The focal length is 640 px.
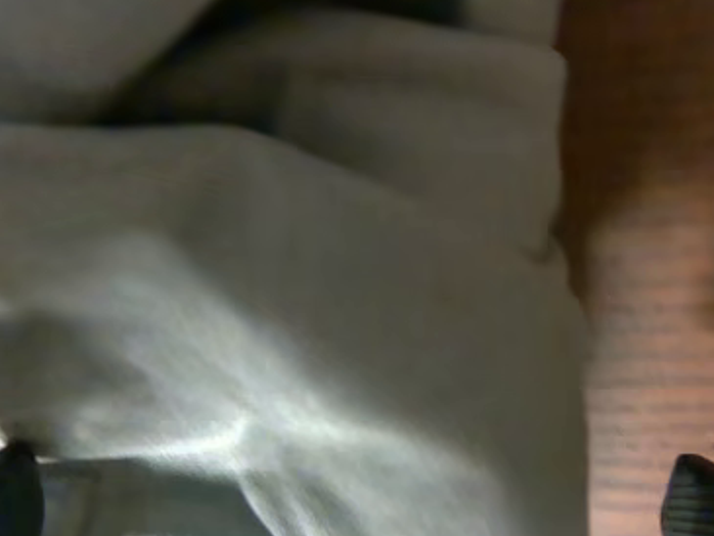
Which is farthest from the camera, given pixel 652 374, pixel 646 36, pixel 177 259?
pixel 652 374

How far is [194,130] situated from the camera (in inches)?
3.11

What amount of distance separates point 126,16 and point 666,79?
0.083 meters

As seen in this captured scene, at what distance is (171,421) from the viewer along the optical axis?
9.2 centimetres

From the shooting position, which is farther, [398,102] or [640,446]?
[640,446]

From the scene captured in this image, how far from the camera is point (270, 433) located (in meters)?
0.087

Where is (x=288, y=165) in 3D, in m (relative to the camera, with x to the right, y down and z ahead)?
(-0.009, -0.013, 0.080)

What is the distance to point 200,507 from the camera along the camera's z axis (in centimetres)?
10.3

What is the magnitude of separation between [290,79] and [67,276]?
0.040m

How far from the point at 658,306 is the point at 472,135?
0.057 m

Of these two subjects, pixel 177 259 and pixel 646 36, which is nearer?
pixel 177 259

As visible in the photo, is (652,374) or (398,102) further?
(652,374)

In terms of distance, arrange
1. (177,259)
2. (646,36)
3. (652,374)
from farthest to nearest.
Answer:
(652,374) → (646,36) → (177,259)

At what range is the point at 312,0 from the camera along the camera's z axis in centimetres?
9.1

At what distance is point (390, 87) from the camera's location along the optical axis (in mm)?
86

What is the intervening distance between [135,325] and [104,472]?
0.036 metres

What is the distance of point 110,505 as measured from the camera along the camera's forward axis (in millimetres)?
105

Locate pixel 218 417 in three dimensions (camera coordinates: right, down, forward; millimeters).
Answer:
(-19, 21, 89)

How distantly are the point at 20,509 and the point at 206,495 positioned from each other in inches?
1.06

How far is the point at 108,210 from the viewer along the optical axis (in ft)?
0.251

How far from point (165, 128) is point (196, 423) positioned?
41 mm

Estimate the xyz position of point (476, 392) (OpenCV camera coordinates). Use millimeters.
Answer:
(15, 16, 81)

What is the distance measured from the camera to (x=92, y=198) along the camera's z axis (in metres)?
0.077
